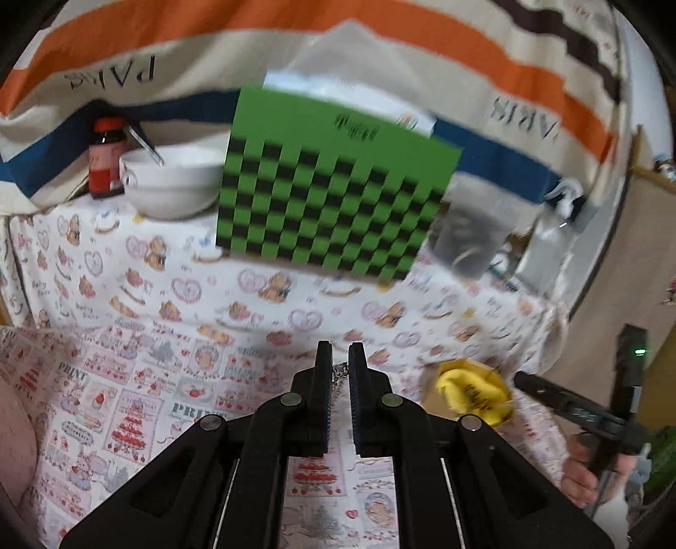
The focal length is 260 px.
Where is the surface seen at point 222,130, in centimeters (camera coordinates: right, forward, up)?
(-14.8, 27.3, 19.8)

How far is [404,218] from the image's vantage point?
20.2 centimetres

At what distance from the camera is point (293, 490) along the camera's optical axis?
16.6 cm

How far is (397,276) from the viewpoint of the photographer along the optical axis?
236mm

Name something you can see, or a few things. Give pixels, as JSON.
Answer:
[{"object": "chain", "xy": [338, 374]}]

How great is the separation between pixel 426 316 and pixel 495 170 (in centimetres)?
22.5

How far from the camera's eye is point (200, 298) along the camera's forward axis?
0.244 meters

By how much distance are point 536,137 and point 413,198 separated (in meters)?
0.239

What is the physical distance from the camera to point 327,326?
0.932 feet

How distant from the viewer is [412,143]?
166 millimetres

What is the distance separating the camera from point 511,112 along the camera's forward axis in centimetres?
23.4

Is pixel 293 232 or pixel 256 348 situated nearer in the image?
pixel 293 232

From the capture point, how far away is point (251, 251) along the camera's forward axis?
204 mm

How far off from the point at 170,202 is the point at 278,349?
20.2 cm

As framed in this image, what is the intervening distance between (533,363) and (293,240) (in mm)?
528

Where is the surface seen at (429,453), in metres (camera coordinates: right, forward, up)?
(0.023, 0.051, -0.042)

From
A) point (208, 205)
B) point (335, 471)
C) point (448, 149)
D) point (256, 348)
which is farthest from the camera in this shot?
point (256, 348)

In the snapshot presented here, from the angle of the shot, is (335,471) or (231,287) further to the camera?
(231,287)
